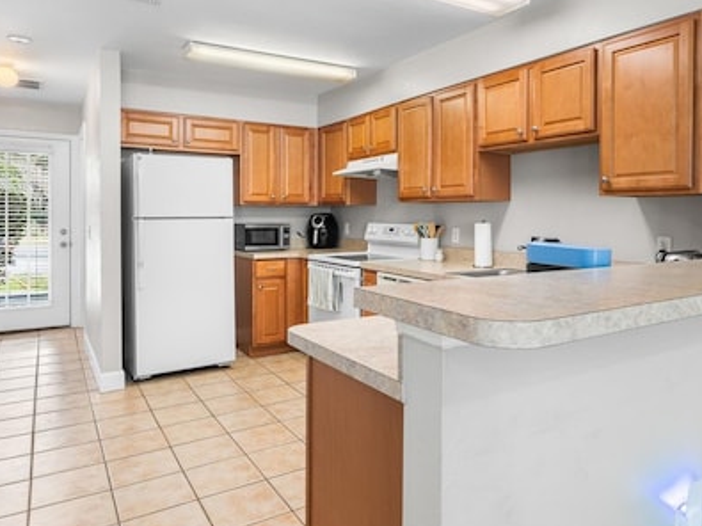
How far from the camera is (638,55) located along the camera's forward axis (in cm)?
236

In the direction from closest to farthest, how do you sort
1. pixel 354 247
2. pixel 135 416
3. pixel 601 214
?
pixel 601 214 → pixel 135 416 → pixel 354 247

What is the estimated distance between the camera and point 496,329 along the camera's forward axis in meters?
0.81

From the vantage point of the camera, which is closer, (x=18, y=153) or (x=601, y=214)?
(x=601, y=214)

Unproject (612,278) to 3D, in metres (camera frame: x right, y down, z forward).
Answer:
(0.67, 0.04, 1.38)

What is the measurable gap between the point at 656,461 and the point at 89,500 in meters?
2.27

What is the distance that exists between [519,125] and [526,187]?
0.55 meters

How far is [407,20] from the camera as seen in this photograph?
10.6 feet

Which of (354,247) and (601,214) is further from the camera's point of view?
(354,247)

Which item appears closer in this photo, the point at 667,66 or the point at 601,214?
the point at 667,66

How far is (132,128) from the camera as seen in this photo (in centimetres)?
456

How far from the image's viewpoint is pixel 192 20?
330 cm

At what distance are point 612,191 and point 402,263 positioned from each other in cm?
166

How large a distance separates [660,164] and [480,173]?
4.15 feet

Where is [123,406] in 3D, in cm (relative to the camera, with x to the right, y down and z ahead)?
(-145, 90, 375)

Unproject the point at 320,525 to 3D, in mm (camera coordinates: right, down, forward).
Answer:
(-79, 727, 1620)

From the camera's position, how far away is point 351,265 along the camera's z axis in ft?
13.7

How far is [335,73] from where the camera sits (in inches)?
161

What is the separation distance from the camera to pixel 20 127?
5716 millimetres

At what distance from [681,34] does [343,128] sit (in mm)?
3086

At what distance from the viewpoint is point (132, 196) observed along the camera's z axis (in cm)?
417

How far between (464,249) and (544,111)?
1409 millimetres

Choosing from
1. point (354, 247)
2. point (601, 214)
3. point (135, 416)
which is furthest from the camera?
point (354, 247)
